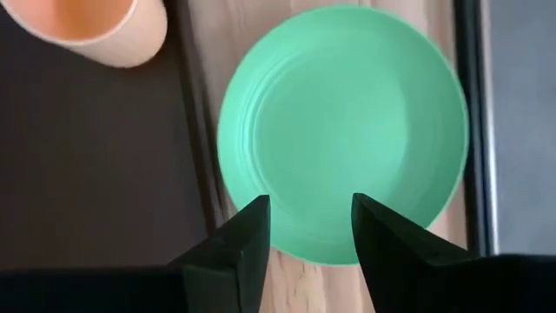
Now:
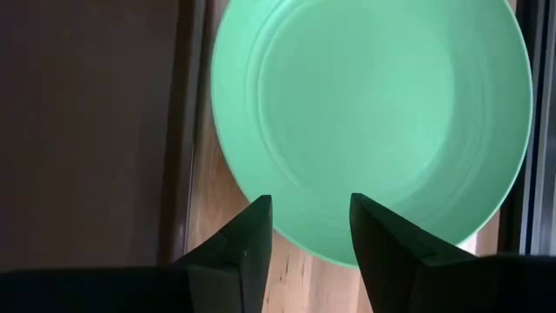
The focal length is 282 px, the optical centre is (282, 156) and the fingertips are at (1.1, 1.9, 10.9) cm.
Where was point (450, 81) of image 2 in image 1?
[404, 110]
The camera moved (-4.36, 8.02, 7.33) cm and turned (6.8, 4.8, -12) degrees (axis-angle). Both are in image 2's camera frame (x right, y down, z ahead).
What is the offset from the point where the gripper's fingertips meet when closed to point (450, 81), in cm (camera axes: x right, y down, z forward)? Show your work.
Same point in image 1: (404, 110)
Lens distortion: small
With the camera's turn undone = (404, 110) rotated by (-6.8, -4.8, 12) degrees = (379, 167)
Shift in y = 167 − 81 = 86 px
Pixels from centre = 167 − 156 = 11 px
Depth = (focal length × move down − pixels from centre × move ahead) / shift = (282 × 8.02 − 11 × 7.33) / 86 = (2261.64 − 80.63) / 86 = 2181.01 / 86 = 25.4 cm
Right of the camera ≈ 15.3 cm
Down from the camera ≈ -6.9 cm
From the fingertips = (right, down, depth) − fingertips = (15.3, -6.9, 25.4) − (1.1, 1.9, 10.9) = (14.2, -8.8, 14.5) cm
Between the fingers? no
